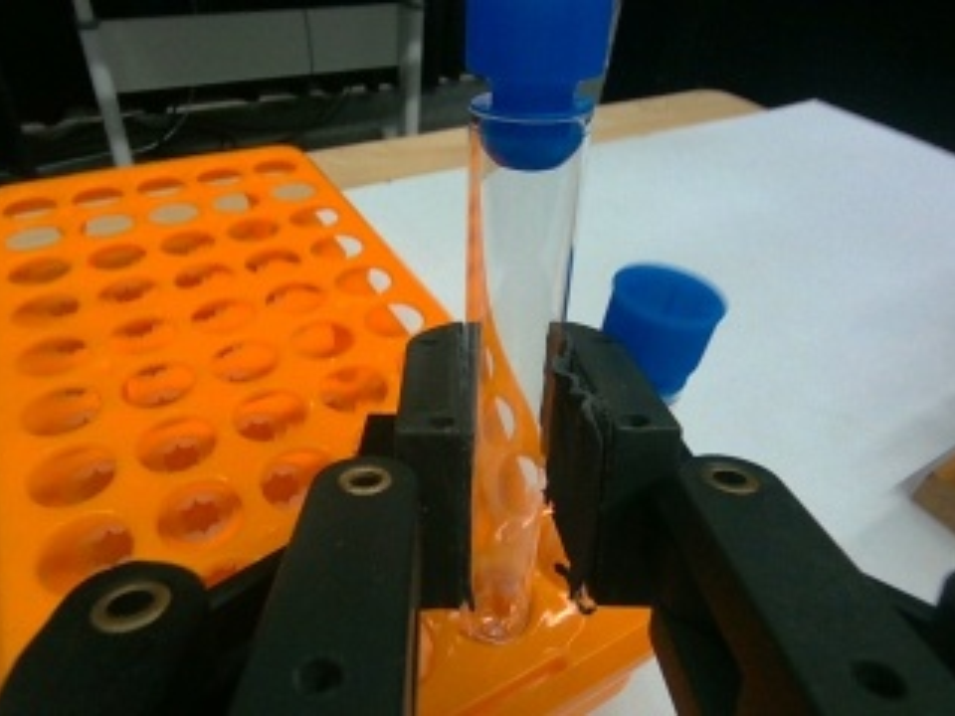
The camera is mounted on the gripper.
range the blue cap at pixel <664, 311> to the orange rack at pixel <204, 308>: 15 centimeters.
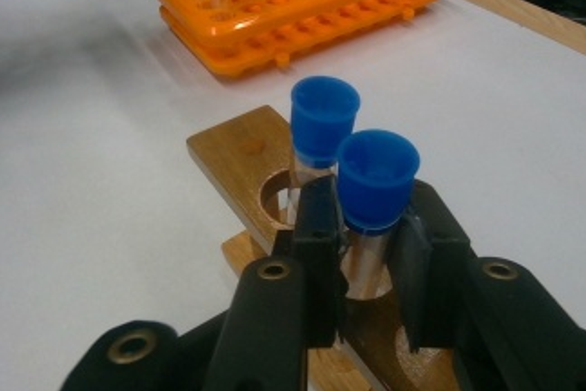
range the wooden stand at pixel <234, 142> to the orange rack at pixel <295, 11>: 19 centimeters.
